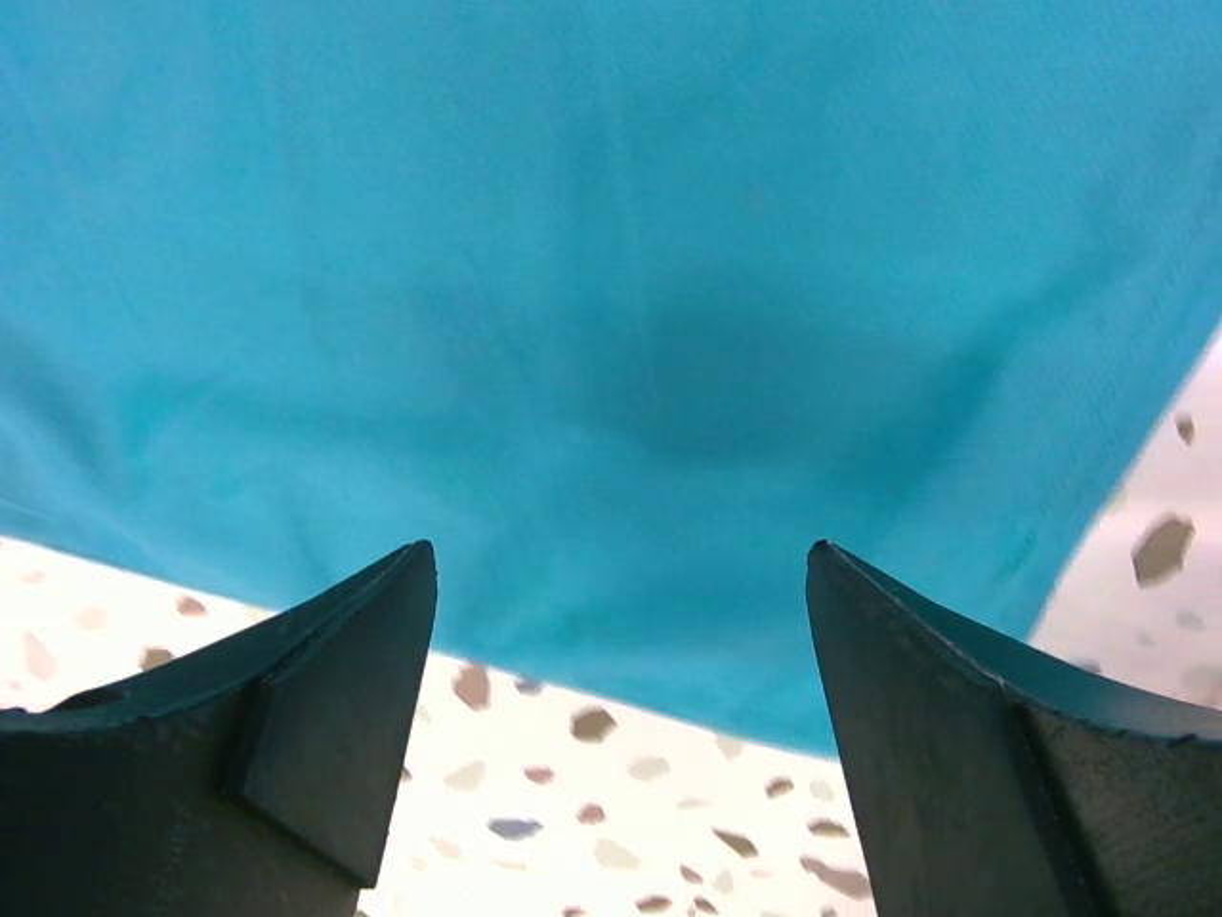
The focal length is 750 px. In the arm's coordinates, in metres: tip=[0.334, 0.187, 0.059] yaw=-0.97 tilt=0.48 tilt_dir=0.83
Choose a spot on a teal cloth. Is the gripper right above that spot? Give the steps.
Teal cloth: pixel (621, 300)
Where the gripper would land: (642, 464)
Offset right in the image ≈ -0.006 m
Offset up in the image ≈ 0.041 m
Image right, in the arm's axes = (cos(yaw), sin(yaw)) = (cos(-0.97), sin(-0.97)) = (0.565, -0.825)
Image up, in the arm's axes = (-sin(yaw), cos(yaw)) = (0.825, 0.565)
Move = offset right × image right + offset up × image up = -0.006 × (0.565, -0.825) + 0.041 × (0.825, 0.565) = (0.030, 0.028) m
New position = tip + move = (0.334, 0.187) + (0.030, 0.028) = (0.364, 0.215) m
Distance to move = √(0.030² + 0.028²) = 0.041 m
Lined up (within 0.02 m)? 0.041 ≥ 0.02, so no
